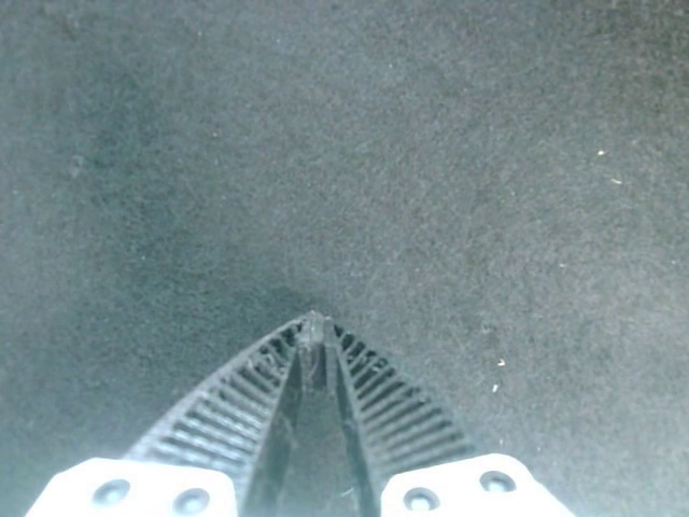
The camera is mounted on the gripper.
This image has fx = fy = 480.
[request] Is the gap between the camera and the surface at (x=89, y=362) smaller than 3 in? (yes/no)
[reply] no
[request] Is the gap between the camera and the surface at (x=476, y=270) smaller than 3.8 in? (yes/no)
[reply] no
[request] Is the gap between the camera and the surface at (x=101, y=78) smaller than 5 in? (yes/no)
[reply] no
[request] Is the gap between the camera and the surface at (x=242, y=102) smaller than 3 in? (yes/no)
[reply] no
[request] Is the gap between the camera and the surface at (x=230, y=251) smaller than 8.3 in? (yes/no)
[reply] yes
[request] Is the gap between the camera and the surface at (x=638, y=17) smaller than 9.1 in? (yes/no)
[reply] yes
